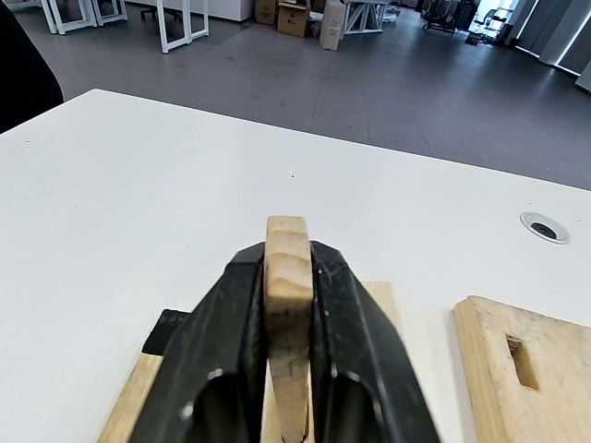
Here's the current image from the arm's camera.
[INFO] camera-to-spot at pixel [51, 302] distance: 8 inches
[INFO] camera-to-spot at pixel [473, 343] distance: 8 inches
[INFO] camera-to-spot at pixel [295, 193] distance: 13 inches
[INFO] camera-to-spot at pixel [150, 348] distance: 7 inches
